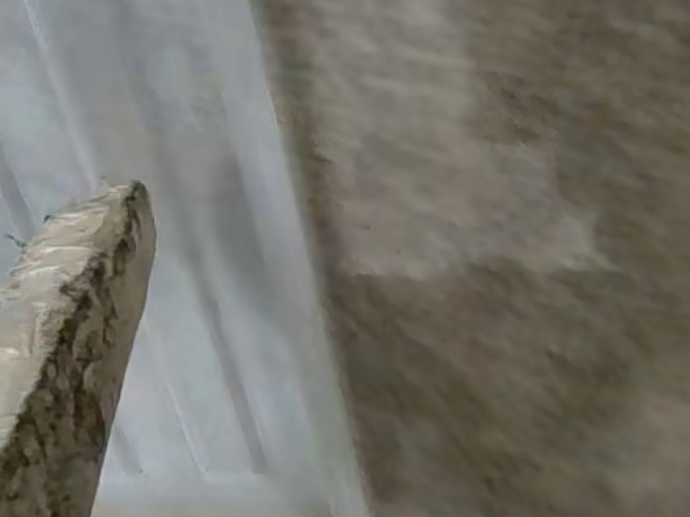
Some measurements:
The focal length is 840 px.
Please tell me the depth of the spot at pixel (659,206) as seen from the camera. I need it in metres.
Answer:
0.145 m
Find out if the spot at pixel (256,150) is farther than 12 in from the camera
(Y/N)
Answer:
N
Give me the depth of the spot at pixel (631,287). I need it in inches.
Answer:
6.1 in
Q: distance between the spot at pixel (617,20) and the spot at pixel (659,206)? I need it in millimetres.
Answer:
34 mm
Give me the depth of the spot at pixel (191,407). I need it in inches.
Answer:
7.7 in
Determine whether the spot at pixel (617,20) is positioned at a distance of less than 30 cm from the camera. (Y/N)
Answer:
Y
